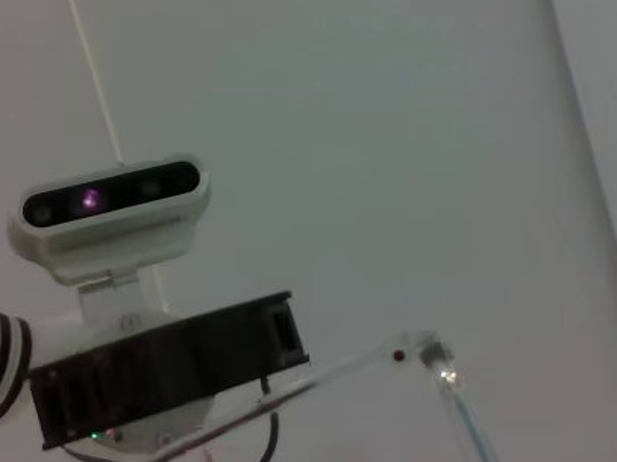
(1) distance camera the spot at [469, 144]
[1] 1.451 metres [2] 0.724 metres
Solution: [2] 0.724 metres
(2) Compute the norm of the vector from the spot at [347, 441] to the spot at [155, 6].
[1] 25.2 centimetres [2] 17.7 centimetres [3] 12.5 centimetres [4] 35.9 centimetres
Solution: [4] 35.9 centimetres
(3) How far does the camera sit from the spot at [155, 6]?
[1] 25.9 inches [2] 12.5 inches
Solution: [1] 25.9 inches
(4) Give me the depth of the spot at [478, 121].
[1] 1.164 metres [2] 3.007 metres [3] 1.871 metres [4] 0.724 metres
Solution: [4] 0.724 metres
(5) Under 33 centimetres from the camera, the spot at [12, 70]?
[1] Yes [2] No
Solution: [2] No
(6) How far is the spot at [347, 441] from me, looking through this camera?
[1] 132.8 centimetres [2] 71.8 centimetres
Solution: [2] 71.8 centimetres
